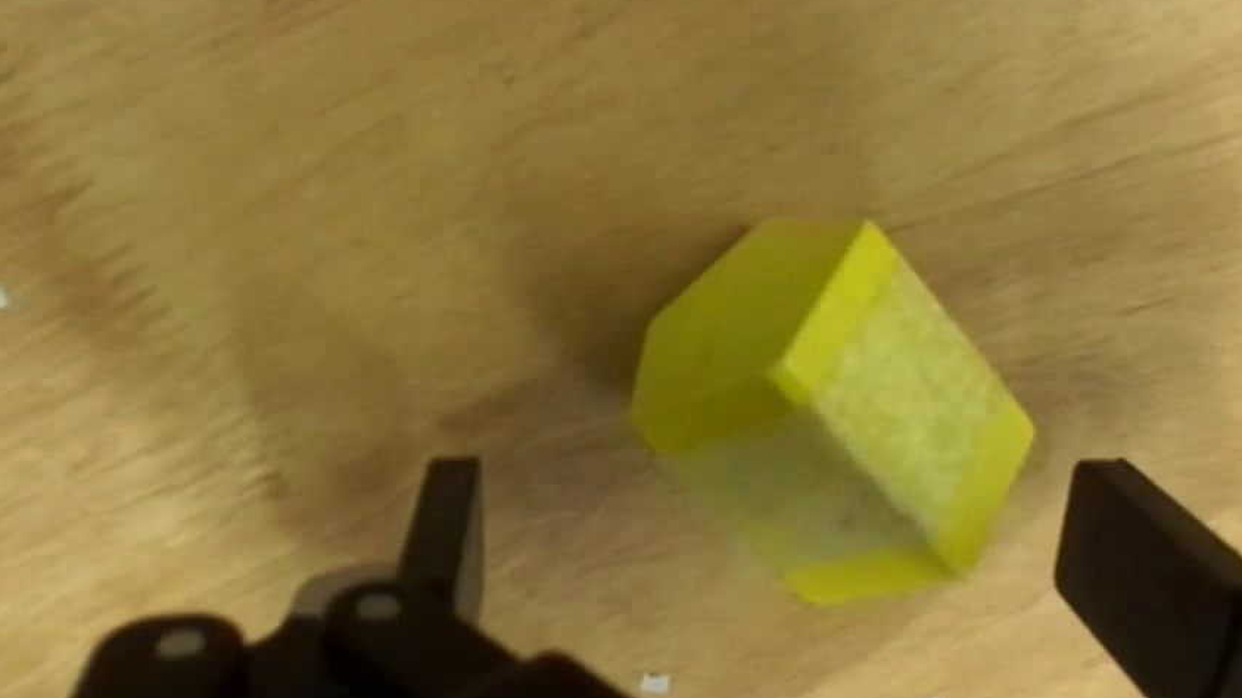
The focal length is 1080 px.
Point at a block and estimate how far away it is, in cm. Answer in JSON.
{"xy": [824, 407], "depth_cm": 12.9}
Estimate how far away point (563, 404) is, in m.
0.168
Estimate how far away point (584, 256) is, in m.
0.160
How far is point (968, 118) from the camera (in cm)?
15.8
